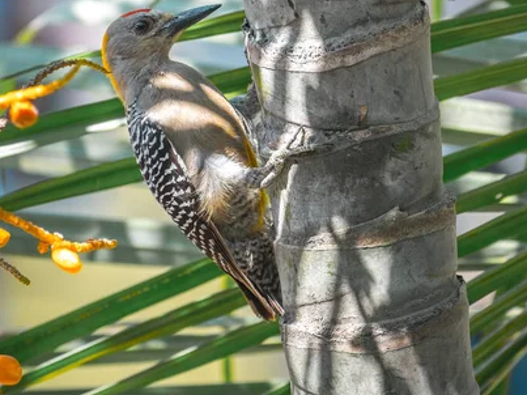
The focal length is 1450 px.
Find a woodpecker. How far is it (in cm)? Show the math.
Pixel: (195, 152)
Edges: (127, 13), (276, 314)
Apparent size = sqrt((276 - 127)^2 + (314 - 13)^2) = 336 px
Actual size: about 19.5 cm
Distance = focal length * actual size / apparent size = 1450 * 19.5 / 336 = 84.2 cm
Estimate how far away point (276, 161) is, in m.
0.537
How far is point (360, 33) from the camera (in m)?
0.514
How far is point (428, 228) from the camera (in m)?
0.530
